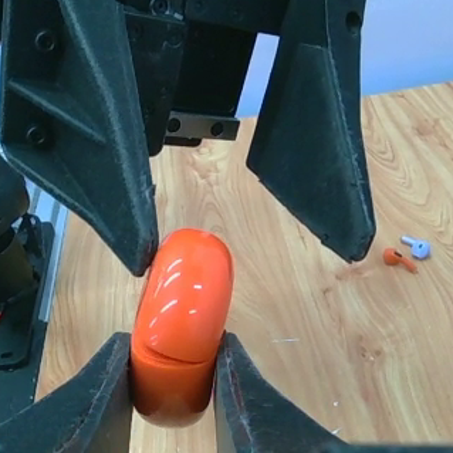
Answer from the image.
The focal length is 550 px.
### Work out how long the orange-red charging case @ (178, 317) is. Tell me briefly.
4.7 cm, roughly.

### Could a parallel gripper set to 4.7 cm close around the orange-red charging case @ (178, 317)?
Yes

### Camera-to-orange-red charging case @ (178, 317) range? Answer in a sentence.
It's about 12.0 cm away.

